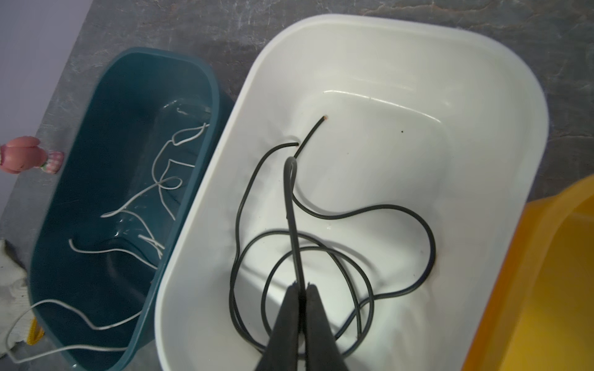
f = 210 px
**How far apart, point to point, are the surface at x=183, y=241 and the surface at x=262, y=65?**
128 mm

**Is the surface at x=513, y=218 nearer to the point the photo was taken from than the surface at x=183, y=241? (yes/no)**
yes

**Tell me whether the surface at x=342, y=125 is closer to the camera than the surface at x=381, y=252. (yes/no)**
no

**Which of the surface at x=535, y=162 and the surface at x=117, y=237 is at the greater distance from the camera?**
the surface at x=117, y=237

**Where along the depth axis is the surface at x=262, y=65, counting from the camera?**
147 mm

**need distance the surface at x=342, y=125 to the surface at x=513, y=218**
124 mm

